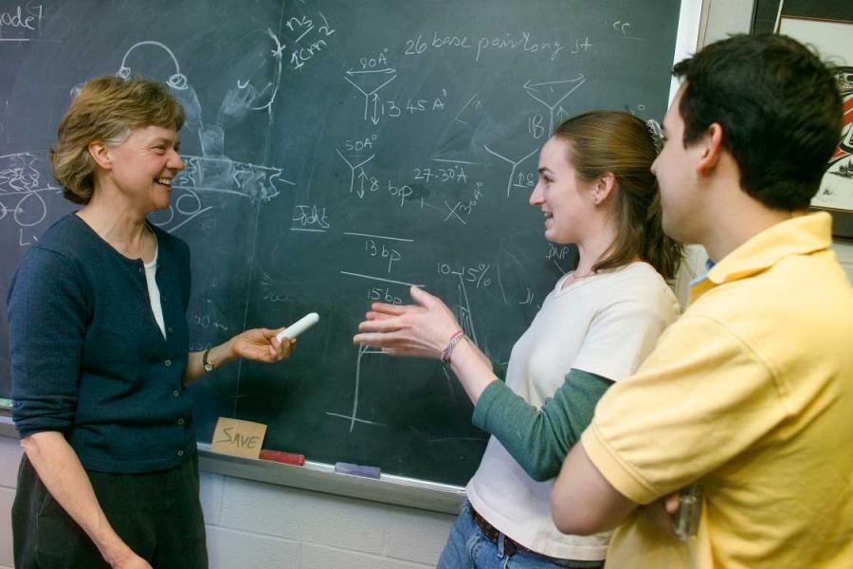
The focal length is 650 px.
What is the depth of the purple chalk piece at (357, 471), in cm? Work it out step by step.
Edge pixels: (334, 467), (381, 473)
Actual span: about 13.4 cm
Span in the image = sqrt((381 - 334)^2 + (473 - 467)^2) = 47 px
Distance from the camera = focal length * actual span / span in the image = 650 * 13.4 / 47 = 185.3 cm
